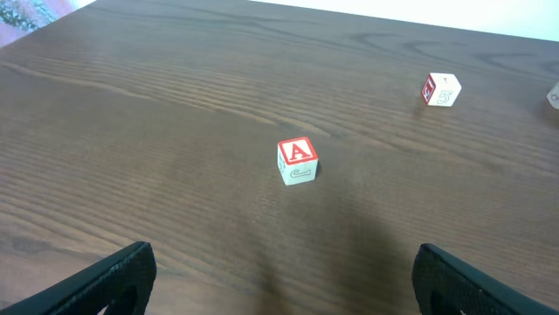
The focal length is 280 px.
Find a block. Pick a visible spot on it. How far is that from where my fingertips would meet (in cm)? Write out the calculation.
Where the fingertips would meet: pixel (279, 258), depth ≈ 9.5 cm
Block: pixel (298, 162), depth ≈ 24.9 cm
Ahead = object depth - fingertip depth = 24.9 - 9.5 = 15.4 cm
Right of the fingertips ≈ 1.5 cm
Down from the fingertips ≈ -3.0 cm
Straight-line distance = √(ahead² + right² + down²) = √(15.4² + 1.5² + (-3.0)²) = 15.8 cm
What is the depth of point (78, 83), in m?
0.369
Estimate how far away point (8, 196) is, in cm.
25.2
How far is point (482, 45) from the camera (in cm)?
46.8
